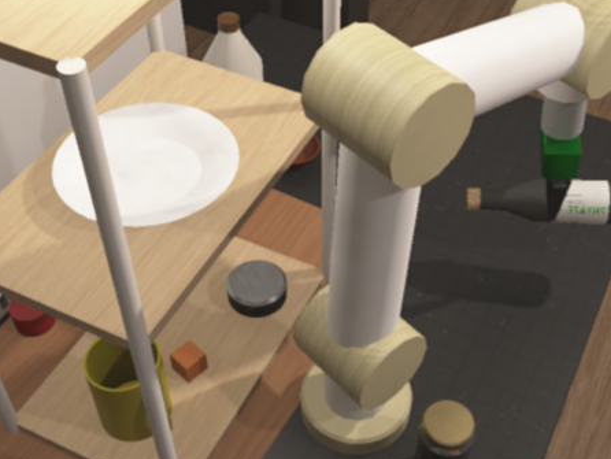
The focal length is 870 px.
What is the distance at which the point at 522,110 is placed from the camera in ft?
5.150

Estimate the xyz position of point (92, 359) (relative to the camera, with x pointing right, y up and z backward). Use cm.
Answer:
(-25.8, -15.8, -106.9)

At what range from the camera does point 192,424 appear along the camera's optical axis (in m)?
1.115

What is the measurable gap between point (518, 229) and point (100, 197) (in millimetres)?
860

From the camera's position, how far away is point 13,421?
1.111m

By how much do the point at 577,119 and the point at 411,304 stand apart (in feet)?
1.207

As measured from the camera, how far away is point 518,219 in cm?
137.9

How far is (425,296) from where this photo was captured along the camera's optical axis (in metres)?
1.273

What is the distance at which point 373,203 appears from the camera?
2.708 ft

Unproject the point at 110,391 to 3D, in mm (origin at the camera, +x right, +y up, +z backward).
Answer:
(-225, -186, -1016)

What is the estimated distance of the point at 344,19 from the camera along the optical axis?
2593 millimetres

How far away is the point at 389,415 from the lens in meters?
1.097

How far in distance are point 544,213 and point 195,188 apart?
50.8 centimetres
